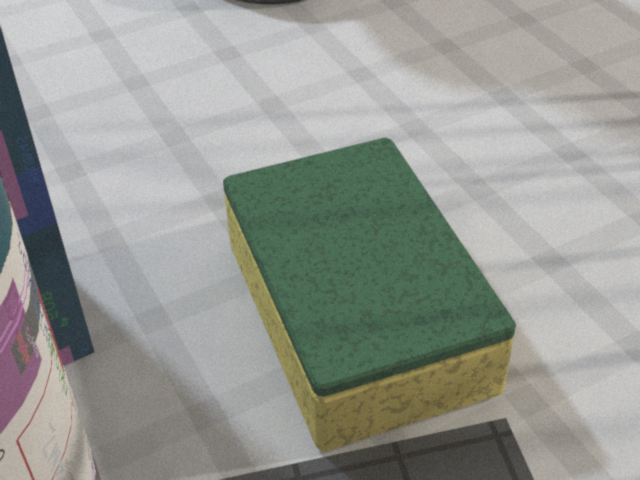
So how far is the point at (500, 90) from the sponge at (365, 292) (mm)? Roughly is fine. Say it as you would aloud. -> One hundred eighty millimetres.
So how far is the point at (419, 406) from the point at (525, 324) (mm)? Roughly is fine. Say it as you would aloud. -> Sixty-two millimetres.
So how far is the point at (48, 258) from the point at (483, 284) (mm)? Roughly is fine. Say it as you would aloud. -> One hundred forty-one millimetres.
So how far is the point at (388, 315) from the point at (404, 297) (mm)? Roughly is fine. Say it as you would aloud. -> Ten millimetres.
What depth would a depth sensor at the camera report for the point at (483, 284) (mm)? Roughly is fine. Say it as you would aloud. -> Three hundred nineteen millimetres.
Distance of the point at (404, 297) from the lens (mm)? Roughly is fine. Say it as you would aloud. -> Three hundred sixteen millimetres.
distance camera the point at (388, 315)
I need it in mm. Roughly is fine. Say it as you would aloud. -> Three hundred ten millimetres.
